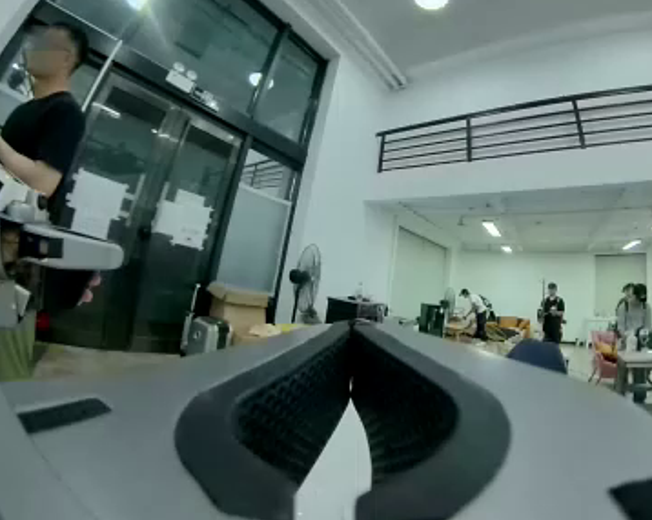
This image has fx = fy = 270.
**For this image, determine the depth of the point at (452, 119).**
Depth: 3.50 m.

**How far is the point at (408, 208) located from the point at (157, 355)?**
Just about 4.03 m.

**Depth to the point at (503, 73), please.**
Looks like 3.01 m.

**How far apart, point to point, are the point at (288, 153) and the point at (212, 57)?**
~1.54 m

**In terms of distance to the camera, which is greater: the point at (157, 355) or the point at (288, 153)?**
The point at (288, 153) lies farther out.

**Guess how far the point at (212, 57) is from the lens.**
I'd estimate 2.53 m.

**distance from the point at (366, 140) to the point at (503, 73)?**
Best guess: 2.50 m.

